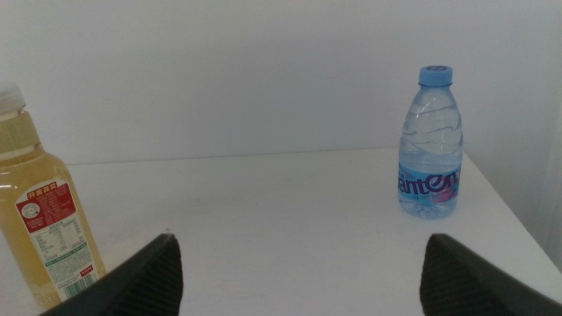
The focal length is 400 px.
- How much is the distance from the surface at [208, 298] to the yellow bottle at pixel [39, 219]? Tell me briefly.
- 0.156 m
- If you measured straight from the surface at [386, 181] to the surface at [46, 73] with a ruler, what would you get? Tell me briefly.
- Roughly 0.527 m in a straight line.
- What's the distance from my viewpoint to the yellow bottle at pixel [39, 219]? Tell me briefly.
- The camera is 0.307 m from the yellow bottle at pixel [39, 219].
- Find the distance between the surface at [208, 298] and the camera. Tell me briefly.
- 0.364 m from the camera.
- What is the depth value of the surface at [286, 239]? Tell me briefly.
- About 0.435 m from the camera.
